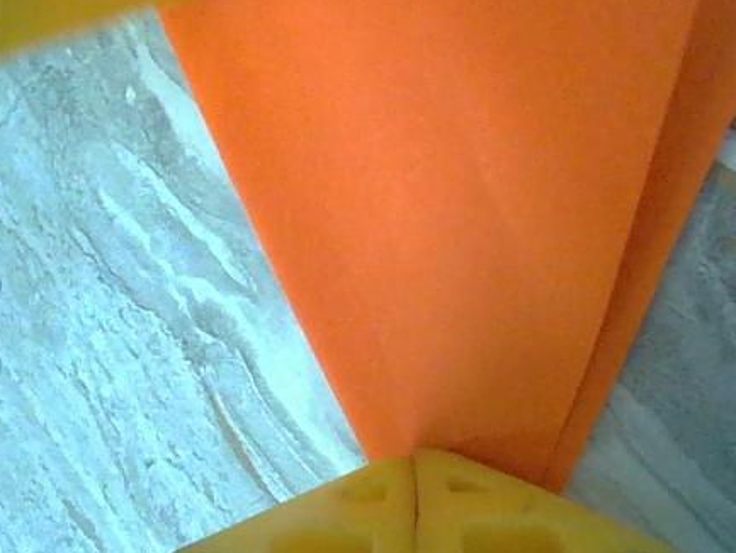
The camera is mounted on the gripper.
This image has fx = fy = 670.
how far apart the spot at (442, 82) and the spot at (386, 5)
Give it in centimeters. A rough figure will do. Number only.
1
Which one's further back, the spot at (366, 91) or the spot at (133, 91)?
spot at (133, 91)
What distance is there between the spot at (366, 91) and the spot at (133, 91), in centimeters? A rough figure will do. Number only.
4
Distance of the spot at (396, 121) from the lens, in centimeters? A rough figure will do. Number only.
8
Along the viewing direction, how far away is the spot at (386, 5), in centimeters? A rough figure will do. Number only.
7
